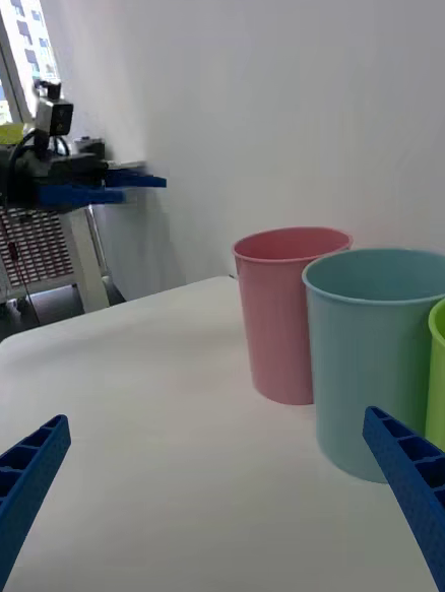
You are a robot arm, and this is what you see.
[request] The point at <18, 180> and the point at <272, 495>: which of them is farther from the lens?
[reply] point at <18, 180>
[request] How far does the point at <320, 190> lie from the point of view of this shot, in mm? Just the number.
[reply] 666
[request] Depth reading at the point at <353, 271>, in mm? Just the number.
[reply] 478
